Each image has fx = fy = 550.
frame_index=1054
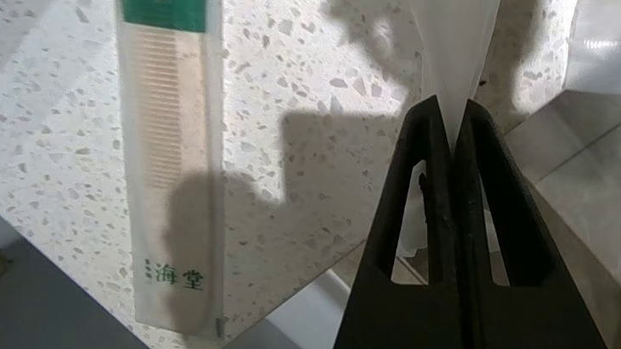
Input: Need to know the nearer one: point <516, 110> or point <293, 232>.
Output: It looks like point <516, 110> is nearer.
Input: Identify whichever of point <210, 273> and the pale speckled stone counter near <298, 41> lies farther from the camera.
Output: My answer is point <210, 273>.
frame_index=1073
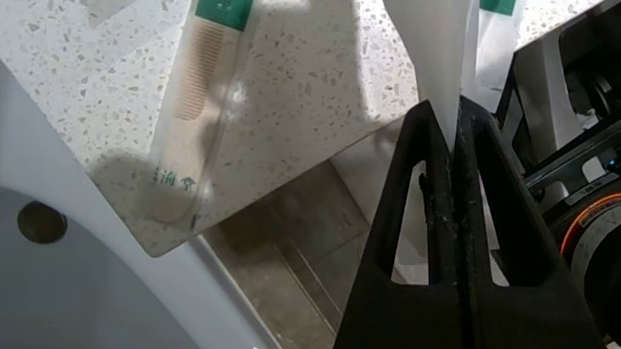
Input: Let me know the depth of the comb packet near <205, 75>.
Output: Estimated at 33.0cm.
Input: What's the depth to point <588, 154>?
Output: I'd say 35.5cm.
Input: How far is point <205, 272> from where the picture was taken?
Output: The depth is 61.9cm.
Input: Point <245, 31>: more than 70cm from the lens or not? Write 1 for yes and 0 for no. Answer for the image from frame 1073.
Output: 0
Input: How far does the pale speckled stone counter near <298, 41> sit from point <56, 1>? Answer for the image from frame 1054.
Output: My estimate is 8.4cm.
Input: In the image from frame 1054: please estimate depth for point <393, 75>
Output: Roughly 17.5cm.
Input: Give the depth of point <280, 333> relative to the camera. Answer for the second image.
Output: Its depth is about 67.1cm.
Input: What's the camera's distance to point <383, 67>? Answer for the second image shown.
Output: I'd say 32.5cm.
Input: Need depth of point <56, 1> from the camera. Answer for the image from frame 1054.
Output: The camera is 19.9cm from point <56, 1>.
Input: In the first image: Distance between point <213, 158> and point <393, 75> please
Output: Straight line: 7.2cm.
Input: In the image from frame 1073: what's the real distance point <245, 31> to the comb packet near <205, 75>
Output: My estimate is 3.5cm.
